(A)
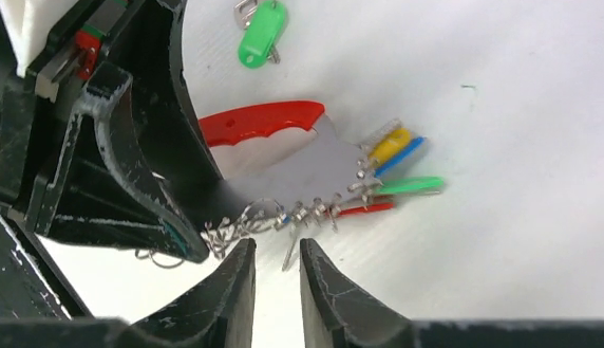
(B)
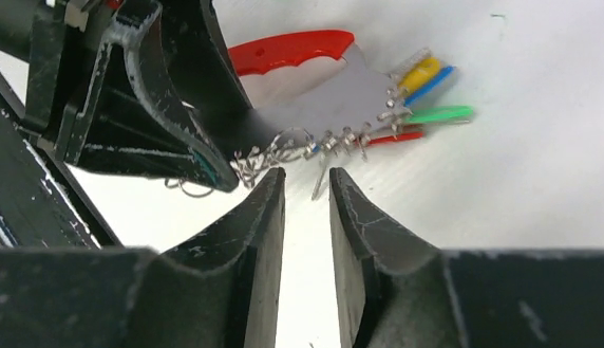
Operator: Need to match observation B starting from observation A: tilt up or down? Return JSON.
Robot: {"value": "down"}
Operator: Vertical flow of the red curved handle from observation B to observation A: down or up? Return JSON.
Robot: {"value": "down"}
